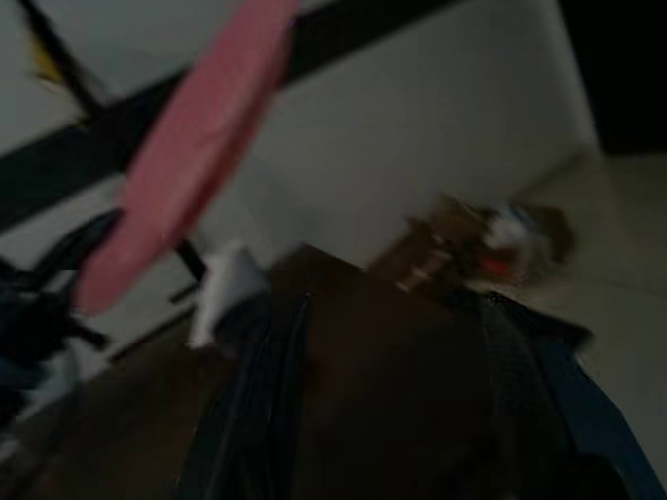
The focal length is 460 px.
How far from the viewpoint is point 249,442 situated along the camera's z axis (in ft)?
0.22

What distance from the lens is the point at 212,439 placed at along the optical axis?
70 mm

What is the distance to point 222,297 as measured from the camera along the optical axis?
72.9 cm

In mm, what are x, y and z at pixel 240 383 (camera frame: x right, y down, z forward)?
(-16, 22, 78)

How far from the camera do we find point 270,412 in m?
0.07

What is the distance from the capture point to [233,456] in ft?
0.21

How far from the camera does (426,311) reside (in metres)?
0.47

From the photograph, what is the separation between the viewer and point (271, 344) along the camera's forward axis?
8.6 cm

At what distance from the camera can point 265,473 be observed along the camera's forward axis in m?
0.07

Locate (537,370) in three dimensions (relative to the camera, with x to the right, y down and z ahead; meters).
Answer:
(0.034, 0.020, 0.077)

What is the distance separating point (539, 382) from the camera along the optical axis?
2.98 inches

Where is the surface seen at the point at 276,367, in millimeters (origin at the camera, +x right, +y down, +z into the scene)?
(-10, 21, 81)
